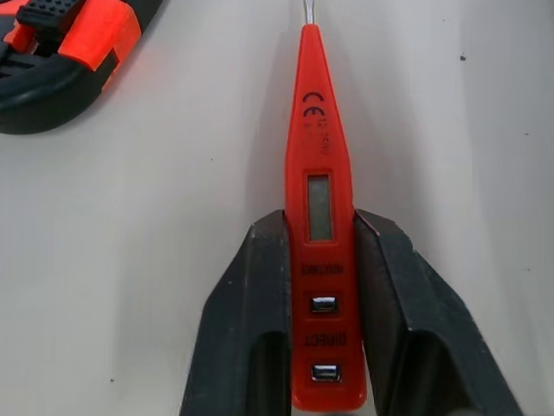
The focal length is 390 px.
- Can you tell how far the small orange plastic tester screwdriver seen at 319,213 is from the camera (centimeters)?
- about 8.9 cm
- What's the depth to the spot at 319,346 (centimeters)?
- about 8.2 cm
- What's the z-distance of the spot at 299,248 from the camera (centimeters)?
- about 8.6 cm
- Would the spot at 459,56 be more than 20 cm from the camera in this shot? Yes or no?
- no
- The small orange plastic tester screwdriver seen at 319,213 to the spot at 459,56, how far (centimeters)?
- about 6.8 cm
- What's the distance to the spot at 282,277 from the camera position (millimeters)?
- about 67 mm
